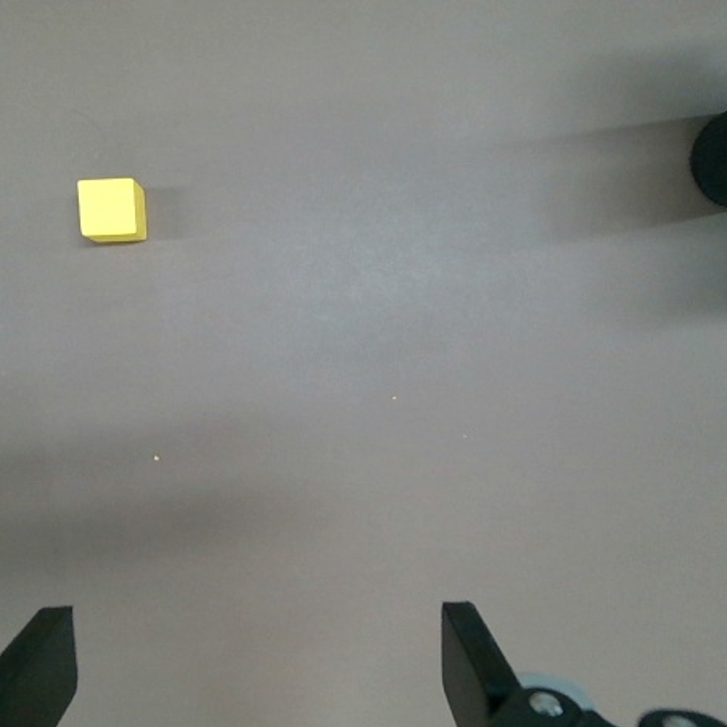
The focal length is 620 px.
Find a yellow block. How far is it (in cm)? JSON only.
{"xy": [111, 205], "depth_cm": 54.9}
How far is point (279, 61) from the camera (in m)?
0.589
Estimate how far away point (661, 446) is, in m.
0.633
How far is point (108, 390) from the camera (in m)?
0.614
